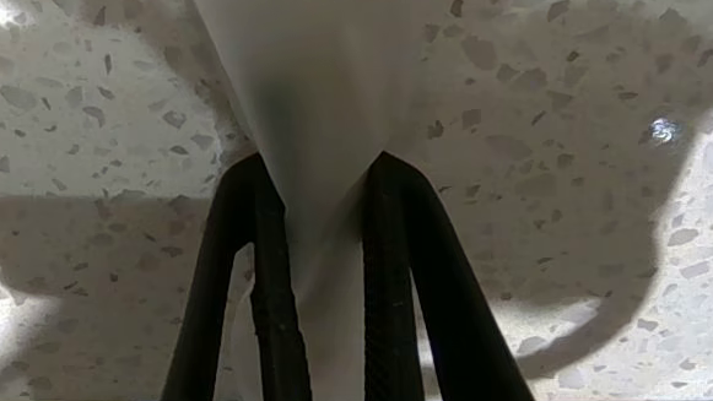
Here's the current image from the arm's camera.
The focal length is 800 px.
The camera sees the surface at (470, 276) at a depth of 107 mm.
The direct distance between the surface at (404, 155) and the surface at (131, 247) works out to 48 mm.
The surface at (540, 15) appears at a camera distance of 115 mm.
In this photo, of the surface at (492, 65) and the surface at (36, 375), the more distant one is the surface at (36, 375).
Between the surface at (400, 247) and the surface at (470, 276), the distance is 10 mm.
